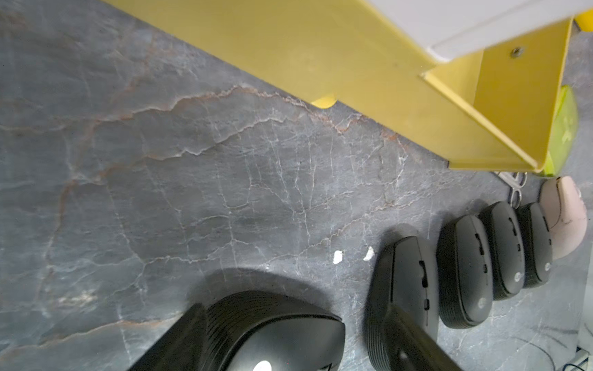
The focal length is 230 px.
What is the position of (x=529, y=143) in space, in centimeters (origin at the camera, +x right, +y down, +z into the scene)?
(17.8, -3.0, 17.8)

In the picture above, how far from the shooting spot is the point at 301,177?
0.14 metres

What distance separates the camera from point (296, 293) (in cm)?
14.4

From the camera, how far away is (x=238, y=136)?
12.0 centimetres

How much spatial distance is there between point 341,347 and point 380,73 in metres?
0.14

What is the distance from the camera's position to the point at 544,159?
0.554 ft

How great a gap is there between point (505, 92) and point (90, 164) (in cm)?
29.3

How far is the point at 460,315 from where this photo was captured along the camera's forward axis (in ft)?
0.65

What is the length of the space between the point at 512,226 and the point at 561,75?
0.450 ft

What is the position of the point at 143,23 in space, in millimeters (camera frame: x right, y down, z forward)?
(-65, -65, 96)

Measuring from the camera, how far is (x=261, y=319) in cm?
10.4

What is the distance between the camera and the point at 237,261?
12.4 cm

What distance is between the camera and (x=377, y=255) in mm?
177

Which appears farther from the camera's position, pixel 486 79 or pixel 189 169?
pixel 486 79

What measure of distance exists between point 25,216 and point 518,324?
50.1 cm

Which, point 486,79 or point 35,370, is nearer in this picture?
point 35,370

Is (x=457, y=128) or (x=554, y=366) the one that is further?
(x=554, y=366)
